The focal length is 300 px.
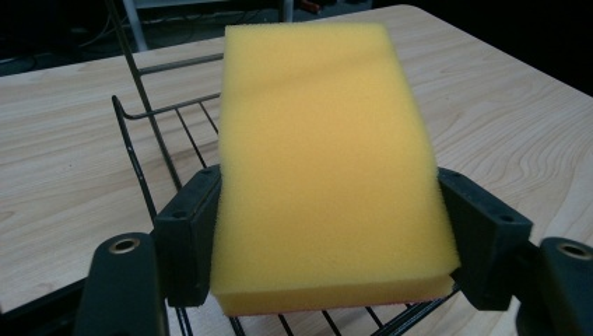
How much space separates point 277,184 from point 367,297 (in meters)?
0.039

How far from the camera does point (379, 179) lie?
89 millimetres

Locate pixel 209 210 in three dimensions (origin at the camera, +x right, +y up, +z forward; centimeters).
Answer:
(-2.3, -1.1, 7.8)

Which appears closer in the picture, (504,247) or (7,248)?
(504,247)

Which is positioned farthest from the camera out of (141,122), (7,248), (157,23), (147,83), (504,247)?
(157,23)

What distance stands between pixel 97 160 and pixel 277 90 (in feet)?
0.604

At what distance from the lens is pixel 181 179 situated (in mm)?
221

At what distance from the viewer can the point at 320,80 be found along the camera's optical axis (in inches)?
4.53

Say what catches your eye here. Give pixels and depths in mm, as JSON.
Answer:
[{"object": "sponge", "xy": [325, 161], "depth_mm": 92}]

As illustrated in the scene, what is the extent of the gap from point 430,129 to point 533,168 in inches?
3.46

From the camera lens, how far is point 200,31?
5.953 feet

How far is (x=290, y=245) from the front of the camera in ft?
0.263

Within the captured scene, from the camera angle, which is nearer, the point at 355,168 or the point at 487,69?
the point at 355,168

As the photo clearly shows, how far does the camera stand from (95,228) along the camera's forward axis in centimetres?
18.9

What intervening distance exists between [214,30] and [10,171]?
1.858 m

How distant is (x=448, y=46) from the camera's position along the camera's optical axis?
39.4 cm

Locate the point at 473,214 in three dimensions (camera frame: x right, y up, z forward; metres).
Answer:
(0.043, -0.011, 0.073)

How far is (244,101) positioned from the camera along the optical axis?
0.351 feet
